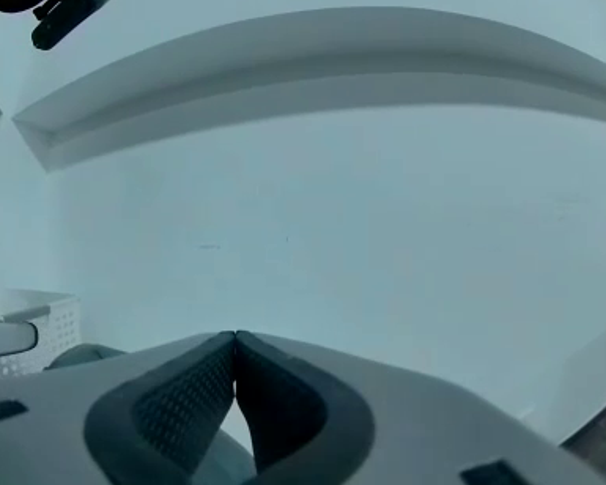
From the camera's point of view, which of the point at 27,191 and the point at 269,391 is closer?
the point at 269,391

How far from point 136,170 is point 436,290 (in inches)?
30.41

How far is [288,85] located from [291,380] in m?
0.600

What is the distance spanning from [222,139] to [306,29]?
0.309 metres

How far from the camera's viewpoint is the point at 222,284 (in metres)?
0.501

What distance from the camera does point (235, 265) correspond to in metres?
0.503

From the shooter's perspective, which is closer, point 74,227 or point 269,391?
point 269,391

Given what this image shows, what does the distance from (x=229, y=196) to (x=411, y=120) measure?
46.5cm

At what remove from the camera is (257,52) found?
44.7cm

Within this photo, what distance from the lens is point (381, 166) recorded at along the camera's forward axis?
52.3 centimetres

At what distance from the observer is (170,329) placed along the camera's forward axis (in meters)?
0.492

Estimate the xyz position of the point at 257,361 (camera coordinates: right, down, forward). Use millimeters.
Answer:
(-16, 47, 90)

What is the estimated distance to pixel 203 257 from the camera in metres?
0.498

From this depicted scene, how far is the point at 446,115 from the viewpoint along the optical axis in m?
0.534

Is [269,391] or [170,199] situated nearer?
[269,391]

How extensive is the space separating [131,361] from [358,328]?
50.8cm

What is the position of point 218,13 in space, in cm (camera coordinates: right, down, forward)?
(-14.0, -46.1, 33.4)

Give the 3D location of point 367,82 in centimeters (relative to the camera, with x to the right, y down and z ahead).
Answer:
(17.5, -37.7, 52.0)

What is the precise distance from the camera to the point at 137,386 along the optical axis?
5.6 centimetres

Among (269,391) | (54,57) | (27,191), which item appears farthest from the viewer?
(27,191)

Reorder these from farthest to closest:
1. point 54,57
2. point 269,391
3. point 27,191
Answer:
point 27,191 → point 54,57 → point 269,391

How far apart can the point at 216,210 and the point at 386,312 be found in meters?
0.435

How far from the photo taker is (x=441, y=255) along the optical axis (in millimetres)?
533
